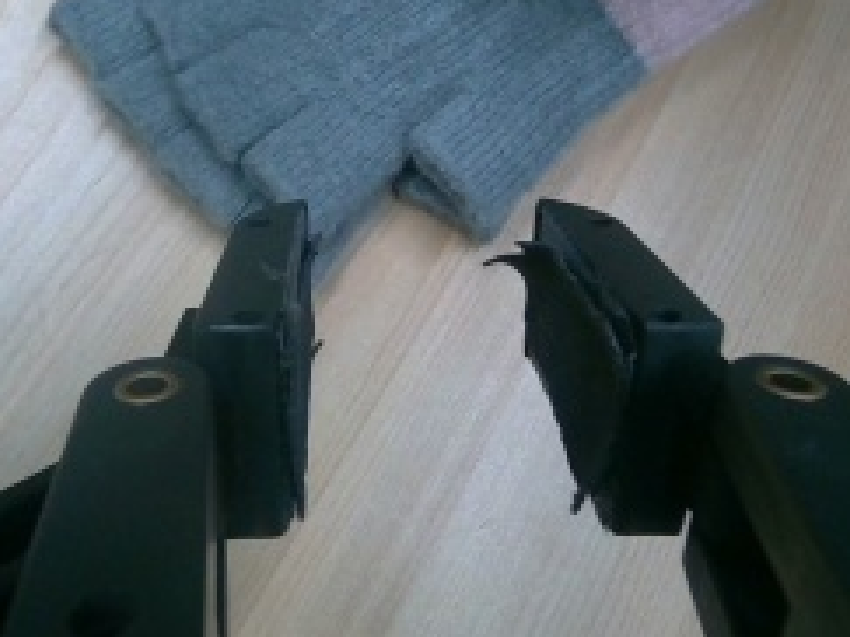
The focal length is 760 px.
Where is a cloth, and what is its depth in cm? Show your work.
Position in the image: (327, 61)
Endpoints: (75, 50), (683, 50)
Apparent size = 683 − 75 = 608 px
True size ≈ 15.9 cm
Distance from the camera = focal length × true size / apparent size = 760 × 15.9 / 608 = 19.9 cm
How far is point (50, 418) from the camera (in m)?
0.16
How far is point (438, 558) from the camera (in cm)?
17.3
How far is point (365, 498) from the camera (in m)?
0.17
